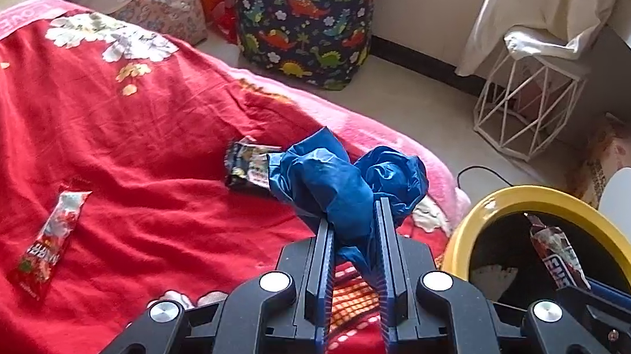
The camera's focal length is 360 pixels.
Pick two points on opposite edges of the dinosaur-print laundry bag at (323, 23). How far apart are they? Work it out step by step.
True span ~ 50.5 cm
Edges: (237, 31), (372, 19)
Apparent span = sqrt((372 - 237)**2 + (31 - 19)**2) = 136 px
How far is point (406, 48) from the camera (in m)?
1.533
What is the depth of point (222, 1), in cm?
147.7
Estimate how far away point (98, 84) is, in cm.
32.6
